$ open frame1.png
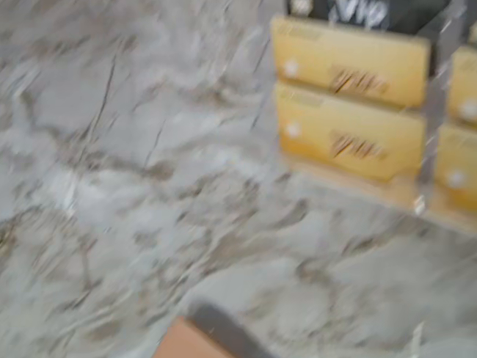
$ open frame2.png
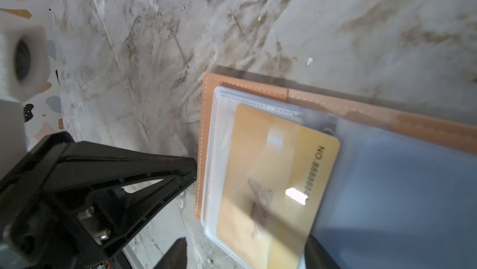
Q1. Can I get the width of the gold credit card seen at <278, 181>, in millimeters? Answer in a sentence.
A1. The breadth of the gold credit card seen at <278, 181> is about 57 mm.

